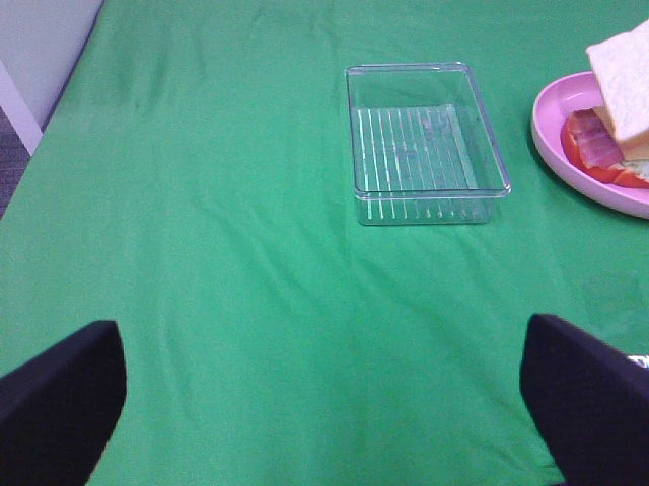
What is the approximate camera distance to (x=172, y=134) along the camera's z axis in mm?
546

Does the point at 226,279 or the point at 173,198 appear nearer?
the point at 226,279

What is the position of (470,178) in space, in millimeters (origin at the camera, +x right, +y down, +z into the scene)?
(146, -42, 499)

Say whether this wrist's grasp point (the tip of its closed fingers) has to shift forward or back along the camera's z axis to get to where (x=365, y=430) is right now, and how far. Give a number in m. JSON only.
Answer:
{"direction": "forward", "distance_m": 0.225}

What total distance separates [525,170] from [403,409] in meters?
0.281

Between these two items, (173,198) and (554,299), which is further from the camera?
(173,198)

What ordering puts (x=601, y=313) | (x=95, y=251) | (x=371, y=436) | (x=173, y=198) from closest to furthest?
(x=371, y=436) < (x=601, y=313) < (x=95, y=251) < (x=173, y=198)

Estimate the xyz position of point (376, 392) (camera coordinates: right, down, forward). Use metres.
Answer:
(0.039, 0.124, 0.362)

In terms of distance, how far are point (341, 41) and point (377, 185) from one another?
0.873ft

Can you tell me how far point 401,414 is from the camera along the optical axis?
13.87 inches

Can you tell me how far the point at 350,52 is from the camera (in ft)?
2.124

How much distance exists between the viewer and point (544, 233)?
45.6cm

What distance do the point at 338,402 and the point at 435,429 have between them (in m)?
0.069

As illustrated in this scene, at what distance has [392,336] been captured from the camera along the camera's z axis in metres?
0.390

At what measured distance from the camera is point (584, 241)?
0.450 meters

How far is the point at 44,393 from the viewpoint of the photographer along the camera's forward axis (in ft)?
0.289

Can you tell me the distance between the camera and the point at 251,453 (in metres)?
0.337

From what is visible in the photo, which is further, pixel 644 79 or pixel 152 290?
pixel 644 79

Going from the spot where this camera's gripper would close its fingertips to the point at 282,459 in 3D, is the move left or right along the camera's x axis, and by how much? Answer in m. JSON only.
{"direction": "left", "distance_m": 0.027}

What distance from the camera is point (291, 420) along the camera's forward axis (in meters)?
0.350

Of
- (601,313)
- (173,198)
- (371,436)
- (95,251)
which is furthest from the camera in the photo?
(173,198)

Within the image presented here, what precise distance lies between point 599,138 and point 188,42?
1.653ft

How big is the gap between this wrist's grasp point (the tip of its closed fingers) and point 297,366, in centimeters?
26.7

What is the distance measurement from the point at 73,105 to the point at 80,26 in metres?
0.149

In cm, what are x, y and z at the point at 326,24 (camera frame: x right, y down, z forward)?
(0.5, -26.9, 69.0)

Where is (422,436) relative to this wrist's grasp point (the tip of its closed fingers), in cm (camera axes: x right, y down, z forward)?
(6.8, 11.5, 22.2)

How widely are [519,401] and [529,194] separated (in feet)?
0.684
